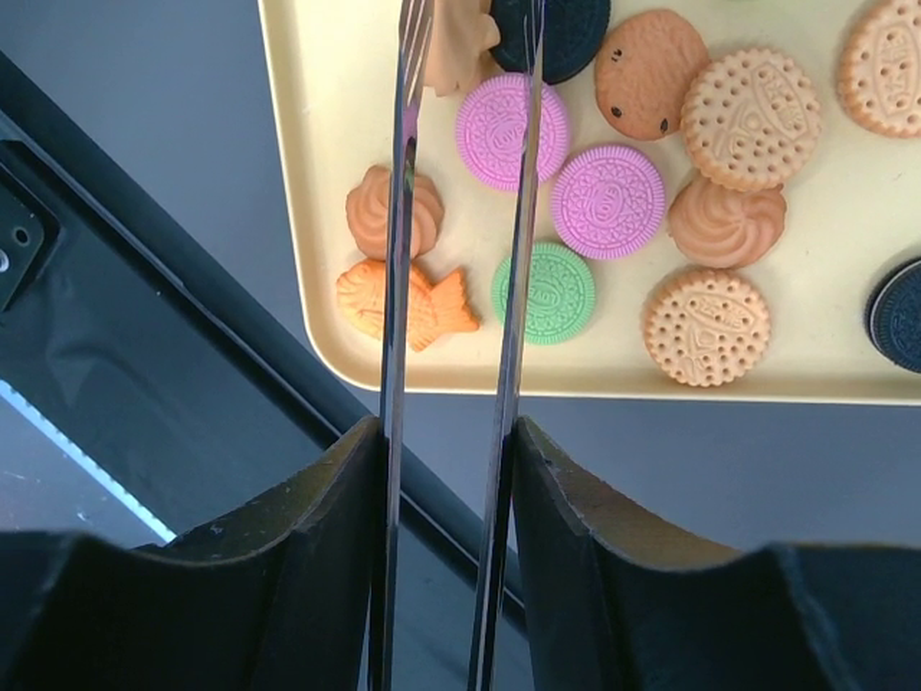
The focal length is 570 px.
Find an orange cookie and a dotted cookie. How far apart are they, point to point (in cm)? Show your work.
Orange cookie: at (750, 114), depth ≈ 19.5 cm
Dotted cookie: at (708, 317), depth ≈ 22.6 cm
Difference in the image plane ≈ 6.9 cm
Depth difference = 22.6 - 19.5 = 3.1 cm
Total distance = √(difference in the image plane² + depth difference²) = √(6.9² + 3.1²) = 7.6 cm
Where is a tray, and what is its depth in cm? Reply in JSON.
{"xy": [855, 197], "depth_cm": 21.2}
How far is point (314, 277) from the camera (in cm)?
25.9
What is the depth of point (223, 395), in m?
0.299
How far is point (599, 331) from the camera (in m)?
0.248
